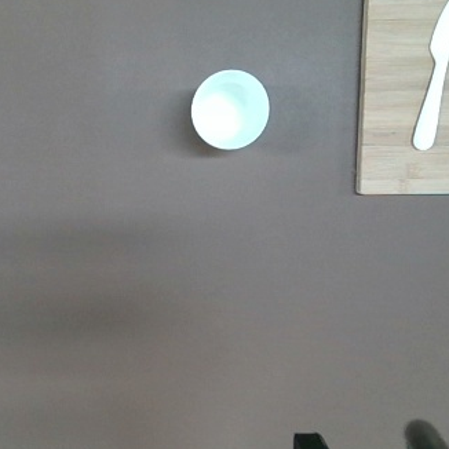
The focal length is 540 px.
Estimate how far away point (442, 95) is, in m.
0.578
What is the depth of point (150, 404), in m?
0.662
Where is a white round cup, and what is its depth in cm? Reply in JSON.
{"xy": [230, 102], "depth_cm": 55.9}
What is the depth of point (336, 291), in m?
0.631
